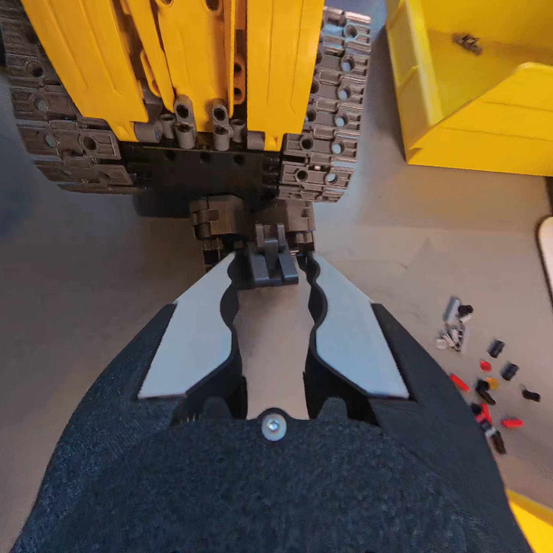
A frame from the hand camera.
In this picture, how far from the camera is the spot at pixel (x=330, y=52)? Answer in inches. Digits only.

4

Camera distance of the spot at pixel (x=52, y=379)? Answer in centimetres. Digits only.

15

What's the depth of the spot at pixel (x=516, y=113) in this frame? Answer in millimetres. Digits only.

166

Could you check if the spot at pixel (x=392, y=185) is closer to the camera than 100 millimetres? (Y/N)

N

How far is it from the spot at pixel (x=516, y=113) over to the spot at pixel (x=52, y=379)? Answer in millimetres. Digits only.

370

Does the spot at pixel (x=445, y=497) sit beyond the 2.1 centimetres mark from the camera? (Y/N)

Y

